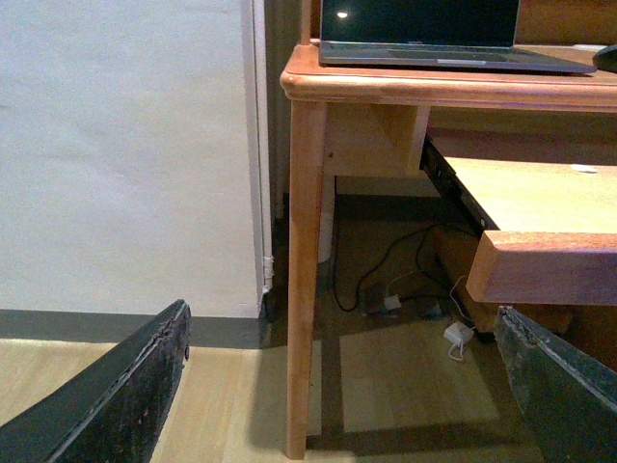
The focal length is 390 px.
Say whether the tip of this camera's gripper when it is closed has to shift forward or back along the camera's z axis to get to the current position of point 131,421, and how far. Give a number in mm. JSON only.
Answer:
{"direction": "back", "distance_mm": 29}

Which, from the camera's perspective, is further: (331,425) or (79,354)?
(79,354)

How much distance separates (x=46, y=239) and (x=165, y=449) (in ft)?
1.703

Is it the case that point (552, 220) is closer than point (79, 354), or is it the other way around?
point (552, 220)

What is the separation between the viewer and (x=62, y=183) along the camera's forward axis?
0.768 metres

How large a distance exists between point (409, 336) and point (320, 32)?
0.814 m

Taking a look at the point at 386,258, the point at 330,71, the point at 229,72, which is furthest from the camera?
the point at 386,258

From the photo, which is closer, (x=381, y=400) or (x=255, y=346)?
(x=381, y=400)

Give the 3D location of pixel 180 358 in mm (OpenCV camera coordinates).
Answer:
(-31, 30, 94)

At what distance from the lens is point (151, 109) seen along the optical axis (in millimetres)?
690

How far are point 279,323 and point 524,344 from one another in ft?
3.457

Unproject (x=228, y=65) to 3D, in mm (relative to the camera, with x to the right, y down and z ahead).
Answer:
(-137, -293, 654)

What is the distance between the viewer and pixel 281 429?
32.82 inches

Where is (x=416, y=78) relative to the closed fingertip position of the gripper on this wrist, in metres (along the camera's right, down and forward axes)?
(0.097, -0.175, 0.271)

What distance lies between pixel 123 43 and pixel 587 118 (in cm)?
68.8

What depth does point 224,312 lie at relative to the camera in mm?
961

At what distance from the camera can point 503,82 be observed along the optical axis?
37.9 cm

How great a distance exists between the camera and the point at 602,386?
7.1 cm

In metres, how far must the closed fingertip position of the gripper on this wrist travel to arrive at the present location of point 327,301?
1.118

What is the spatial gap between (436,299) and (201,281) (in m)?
0.720

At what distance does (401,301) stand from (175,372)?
117.2 centimetres

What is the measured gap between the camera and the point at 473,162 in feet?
1.296

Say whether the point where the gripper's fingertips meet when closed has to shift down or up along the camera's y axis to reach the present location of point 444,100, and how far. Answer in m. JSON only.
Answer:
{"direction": "up", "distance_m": 0.156}

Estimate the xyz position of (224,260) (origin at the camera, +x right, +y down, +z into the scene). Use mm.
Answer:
(-190, 54, 875)

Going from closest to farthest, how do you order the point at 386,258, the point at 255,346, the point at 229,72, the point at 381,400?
the point at 229,72 < the point at 381,400 < the point at 255,346 < the point at 386,258

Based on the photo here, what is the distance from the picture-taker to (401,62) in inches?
16.09

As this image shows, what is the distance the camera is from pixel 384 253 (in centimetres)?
144.1
